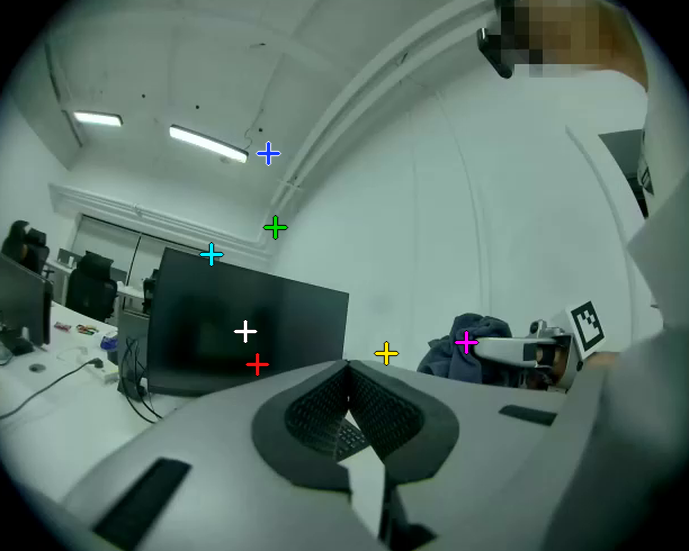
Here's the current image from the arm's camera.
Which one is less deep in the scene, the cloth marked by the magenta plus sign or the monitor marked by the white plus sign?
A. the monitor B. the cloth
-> B
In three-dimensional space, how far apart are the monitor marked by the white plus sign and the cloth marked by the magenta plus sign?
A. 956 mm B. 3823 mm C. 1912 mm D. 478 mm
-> D
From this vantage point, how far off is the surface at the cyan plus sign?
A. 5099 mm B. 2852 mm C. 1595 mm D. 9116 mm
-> B
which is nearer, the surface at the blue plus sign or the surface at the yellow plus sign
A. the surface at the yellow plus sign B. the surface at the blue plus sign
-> A
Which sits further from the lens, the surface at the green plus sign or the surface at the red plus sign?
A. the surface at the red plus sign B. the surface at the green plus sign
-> B
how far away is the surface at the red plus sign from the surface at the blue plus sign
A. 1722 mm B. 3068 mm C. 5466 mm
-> B
